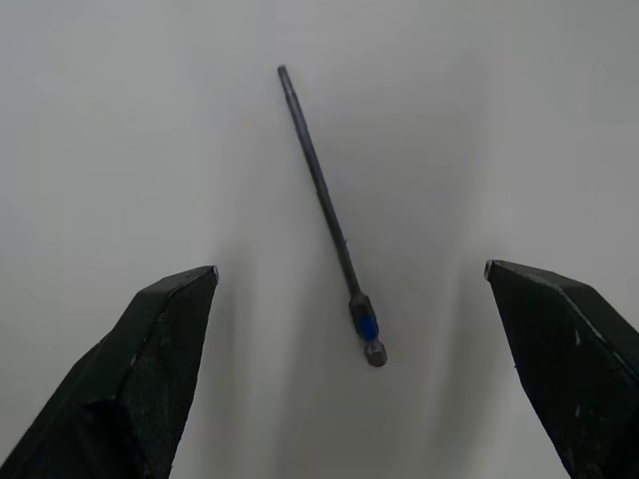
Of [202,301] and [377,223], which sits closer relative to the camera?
[202,301]

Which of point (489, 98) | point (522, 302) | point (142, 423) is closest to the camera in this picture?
point (142, 423)

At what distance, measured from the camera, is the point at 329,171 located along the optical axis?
0.12 metres

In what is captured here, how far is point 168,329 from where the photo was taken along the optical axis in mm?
72

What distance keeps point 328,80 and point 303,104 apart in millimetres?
10

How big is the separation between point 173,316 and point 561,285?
0.242 feet

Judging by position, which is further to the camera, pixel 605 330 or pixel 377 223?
pixel 377 223

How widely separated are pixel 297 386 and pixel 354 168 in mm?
72

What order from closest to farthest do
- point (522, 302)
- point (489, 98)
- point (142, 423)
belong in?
point (142, 423) → point (522, 302) → point (489, 98)

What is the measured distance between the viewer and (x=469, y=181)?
0.396ft

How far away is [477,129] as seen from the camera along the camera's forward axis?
11.8cm

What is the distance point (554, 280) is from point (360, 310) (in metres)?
0.06

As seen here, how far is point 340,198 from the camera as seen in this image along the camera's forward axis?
0.12 m

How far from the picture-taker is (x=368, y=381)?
12.6 centimetres

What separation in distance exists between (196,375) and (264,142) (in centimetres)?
6.7

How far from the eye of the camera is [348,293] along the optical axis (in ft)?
0.40

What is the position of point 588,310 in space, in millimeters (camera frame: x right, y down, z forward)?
(47, 12, 67)

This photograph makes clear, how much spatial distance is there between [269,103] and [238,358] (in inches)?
3.11

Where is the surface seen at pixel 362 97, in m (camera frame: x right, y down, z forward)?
(0.014, -0.042, 0.115)

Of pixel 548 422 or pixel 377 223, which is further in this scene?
pixel 377 223

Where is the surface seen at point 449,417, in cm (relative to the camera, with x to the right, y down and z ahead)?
(4.3, 5.7, 12.6)

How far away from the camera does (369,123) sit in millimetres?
116

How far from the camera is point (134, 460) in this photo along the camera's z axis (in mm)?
61
